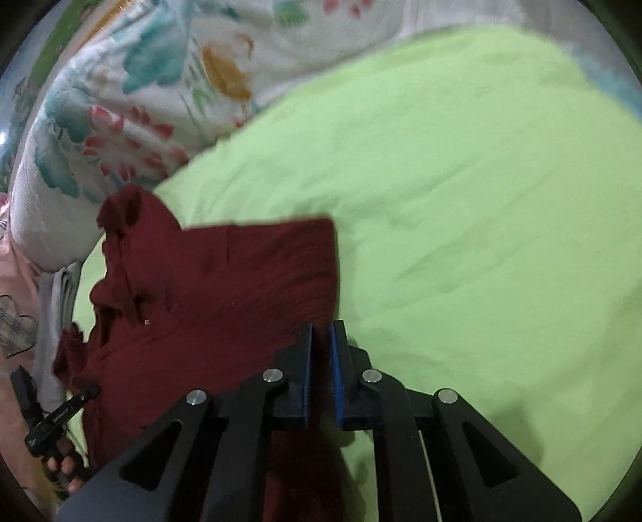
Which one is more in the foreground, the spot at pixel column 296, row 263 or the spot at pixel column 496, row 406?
The nearer one is the spot at pixel column 496, row 406.

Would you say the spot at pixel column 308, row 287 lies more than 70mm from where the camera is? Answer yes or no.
Yes

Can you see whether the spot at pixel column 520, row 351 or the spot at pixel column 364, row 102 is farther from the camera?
That would be the spot at pixel column 364, row 102.

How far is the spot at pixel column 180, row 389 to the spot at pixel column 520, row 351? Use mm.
Close to 231mm.

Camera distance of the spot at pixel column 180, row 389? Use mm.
Close to 157mm.

